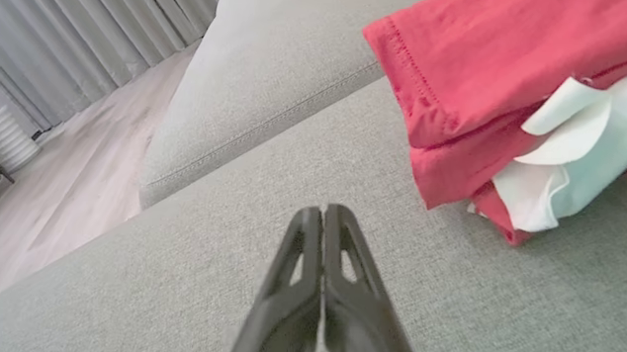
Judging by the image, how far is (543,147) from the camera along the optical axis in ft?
0.597

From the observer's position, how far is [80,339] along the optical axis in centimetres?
30.7

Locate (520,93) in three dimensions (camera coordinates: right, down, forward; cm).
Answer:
(8.0, -3.2, 18.7)

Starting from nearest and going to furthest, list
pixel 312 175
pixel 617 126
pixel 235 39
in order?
pixel 617 126
pixel 312 175
pixel 235 39

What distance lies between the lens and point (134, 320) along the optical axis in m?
0.290

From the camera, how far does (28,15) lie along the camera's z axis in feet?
11.306

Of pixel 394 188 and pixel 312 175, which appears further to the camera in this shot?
pixel 312 175

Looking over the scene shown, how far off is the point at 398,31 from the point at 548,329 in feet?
0.531

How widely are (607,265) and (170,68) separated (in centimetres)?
332.6

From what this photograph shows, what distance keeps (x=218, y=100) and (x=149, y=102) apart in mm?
2183

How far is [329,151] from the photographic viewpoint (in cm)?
34.3

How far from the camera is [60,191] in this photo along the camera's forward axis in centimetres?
220.2

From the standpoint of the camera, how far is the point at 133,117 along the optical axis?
2623 millimetres

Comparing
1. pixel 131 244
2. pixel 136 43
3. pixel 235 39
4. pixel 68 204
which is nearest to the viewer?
pixel 131 244

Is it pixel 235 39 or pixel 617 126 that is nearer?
pixel 617 126

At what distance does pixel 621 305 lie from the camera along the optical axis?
16.2cm

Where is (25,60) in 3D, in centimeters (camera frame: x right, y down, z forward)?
(-211.9, -84.7, 358.7)

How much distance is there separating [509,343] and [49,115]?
422.4 centimetres

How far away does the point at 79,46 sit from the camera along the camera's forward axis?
3570 millimetres

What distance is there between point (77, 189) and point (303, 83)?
5.800 ft

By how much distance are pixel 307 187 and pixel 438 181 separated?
0.123 m

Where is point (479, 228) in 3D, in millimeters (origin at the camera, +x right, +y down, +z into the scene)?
(73, 23, 215)

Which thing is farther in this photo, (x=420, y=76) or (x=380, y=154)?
(x=380, y=154)
